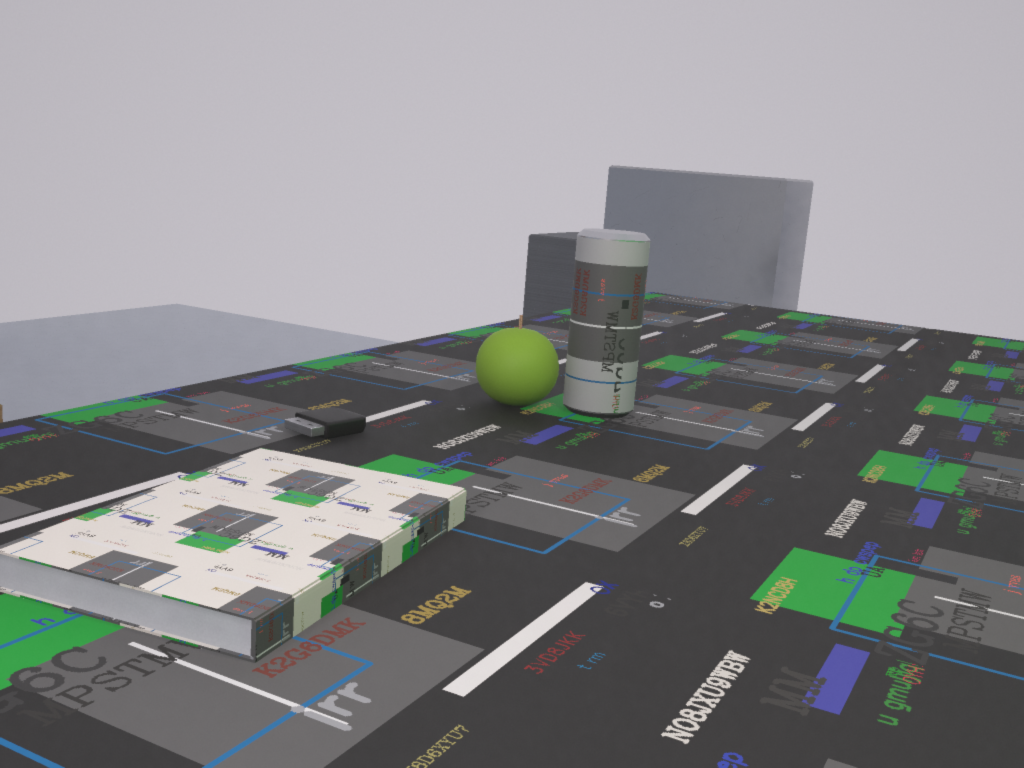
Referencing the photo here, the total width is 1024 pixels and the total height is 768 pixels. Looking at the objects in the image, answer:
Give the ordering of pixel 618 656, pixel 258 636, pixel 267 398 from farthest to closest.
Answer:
pixel 267 398 > pixel 618 656 > pixel 258 636

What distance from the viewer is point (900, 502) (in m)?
0.626

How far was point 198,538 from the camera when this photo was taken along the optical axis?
442 millimetres

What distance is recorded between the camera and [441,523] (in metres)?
0.512

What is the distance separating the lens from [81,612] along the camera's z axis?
402 mm

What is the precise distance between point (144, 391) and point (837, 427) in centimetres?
390.9

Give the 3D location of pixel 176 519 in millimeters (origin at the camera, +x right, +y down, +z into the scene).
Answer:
(-145, 59, 461)

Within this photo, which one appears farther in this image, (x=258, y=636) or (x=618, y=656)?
(x=618, y=656)

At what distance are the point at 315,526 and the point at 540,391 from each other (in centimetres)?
33.5

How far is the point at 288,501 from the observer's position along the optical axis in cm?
49.5

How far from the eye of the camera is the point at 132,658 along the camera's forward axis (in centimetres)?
37.2

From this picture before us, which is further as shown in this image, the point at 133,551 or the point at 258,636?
the point at 133,551

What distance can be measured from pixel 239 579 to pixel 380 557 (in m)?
0.070

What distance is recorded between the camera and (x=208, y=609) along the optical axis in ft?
1.252

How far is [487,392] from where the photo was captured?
2.581ft

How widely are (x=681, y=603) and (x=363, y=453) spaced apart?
9.95 inches

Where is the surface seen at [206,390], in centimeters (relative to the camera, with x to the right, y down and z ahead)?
(-22.1, 0.5, 77.1)
